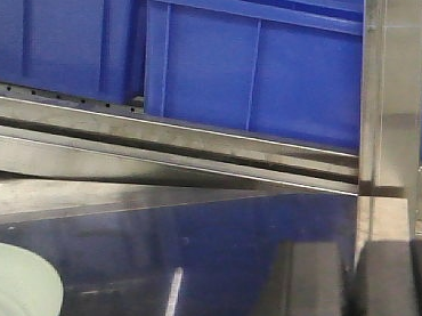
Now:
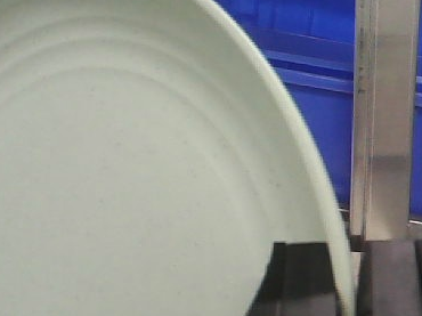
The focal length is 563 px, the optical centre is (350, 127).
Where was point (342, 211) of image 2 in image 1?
[352, 157]
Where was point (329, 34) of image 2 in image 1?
out of view
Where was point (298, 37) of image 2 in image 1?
out of view
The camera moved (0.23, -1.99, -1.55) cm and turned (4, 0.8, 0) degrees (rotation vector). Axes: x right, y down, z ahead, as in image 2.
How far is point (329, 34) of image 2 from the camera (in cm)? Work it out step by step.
In image 1: out of view, so can't triangulate
Depth by eye ≈ 97.2 cm
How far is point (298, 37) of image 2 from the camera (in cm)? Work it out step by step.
In image 1: out of view, so can't triangulate
Depth by eye ≈ 97.1 cm
